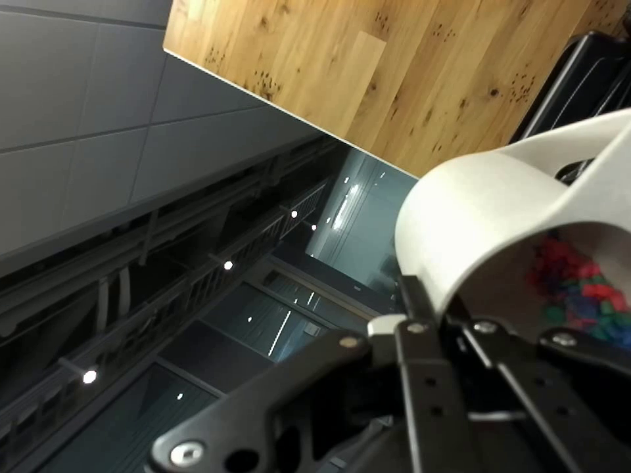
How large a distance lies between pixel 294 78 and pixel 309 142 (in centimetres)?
433.1

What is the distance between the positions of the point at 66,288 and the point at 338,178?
3847 mm

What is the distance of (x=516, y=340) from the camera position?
11.9cm

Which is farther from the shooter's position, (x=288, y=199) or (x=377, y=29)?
(x=288, y=199)

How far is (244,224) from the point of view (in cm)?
559.1

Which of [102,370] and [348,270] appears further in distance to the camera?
[348,270]

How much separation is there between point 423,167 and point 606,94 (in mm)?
646

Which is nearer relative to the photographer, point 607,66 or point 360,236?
point 607,66

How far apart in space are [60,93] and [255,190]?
2.739 metres

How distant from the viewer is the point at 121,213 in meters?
3.128

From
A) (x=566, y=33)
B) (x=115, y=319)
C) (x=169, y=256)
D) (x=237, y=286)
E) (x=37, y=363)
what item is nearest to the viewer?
(x=566, y=33)

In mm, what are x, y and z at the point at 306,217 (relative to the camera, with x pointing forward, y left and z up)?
(6520, 115, 261)

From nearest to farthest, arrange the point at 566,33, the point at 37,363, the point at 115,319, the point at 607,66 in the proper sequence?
1. the point at 607,66
2. the point at 566,33
3. the point at 37,363
4. the point at 115,319

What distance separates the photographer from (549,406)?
87 mm

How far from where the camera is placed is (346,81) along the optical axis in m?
1.823

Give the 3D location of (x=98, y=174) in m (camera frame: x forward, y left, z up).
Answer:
(2.722, 1.191, 0.342)

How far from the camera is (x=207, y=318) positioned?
5.625m

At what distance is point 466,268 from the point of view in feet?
0.449

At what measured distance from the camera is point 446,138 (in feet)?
5.847

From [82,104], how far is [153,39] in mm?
519

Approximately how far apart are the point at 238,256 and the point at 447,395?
5577mm

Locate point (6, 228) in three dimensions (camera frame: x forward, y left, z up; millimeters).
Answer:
(2346, 1448, 38)

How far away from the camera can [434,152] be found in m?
1.807
